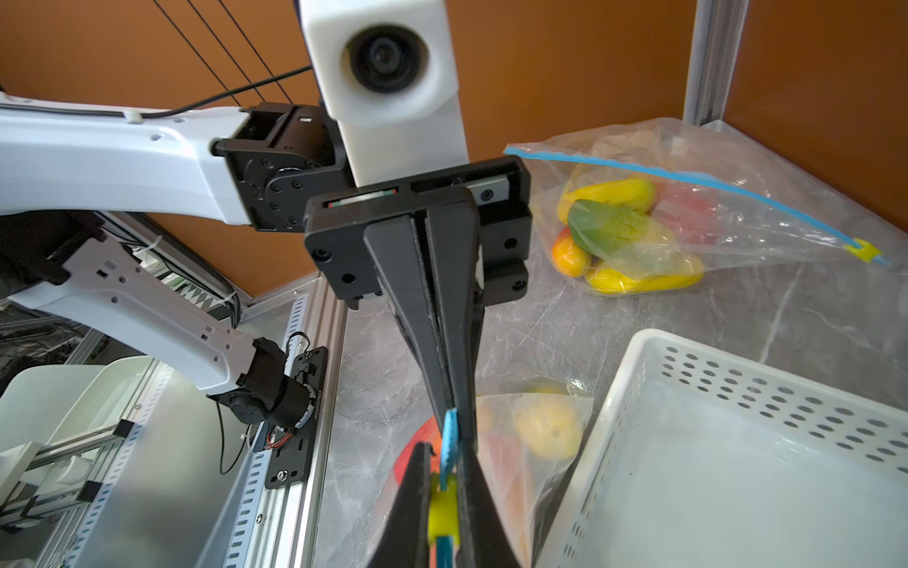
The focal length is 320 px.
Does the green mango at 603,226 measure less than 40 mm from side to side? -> no
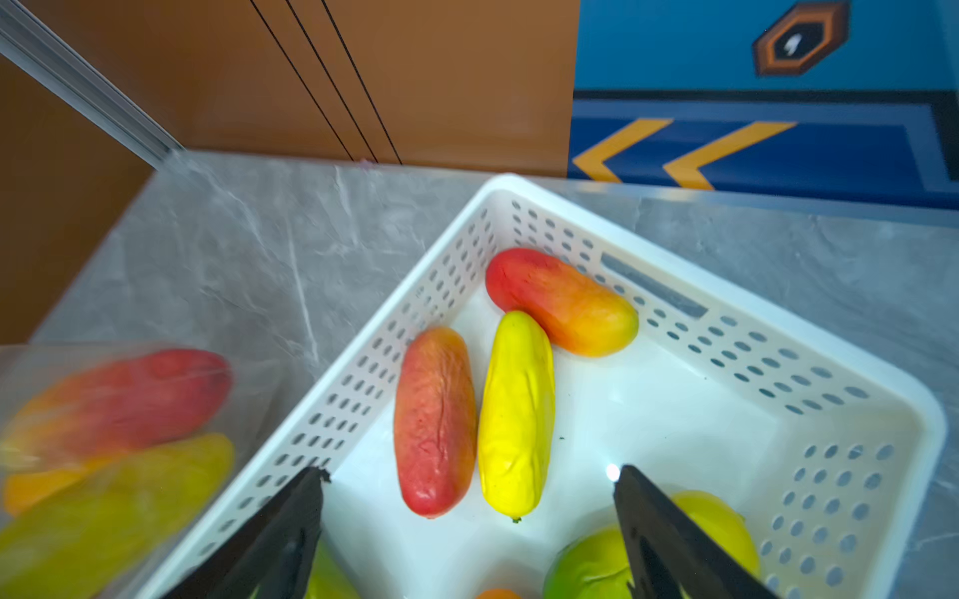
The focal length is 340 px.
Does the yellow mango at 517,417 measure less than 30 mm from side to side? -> no
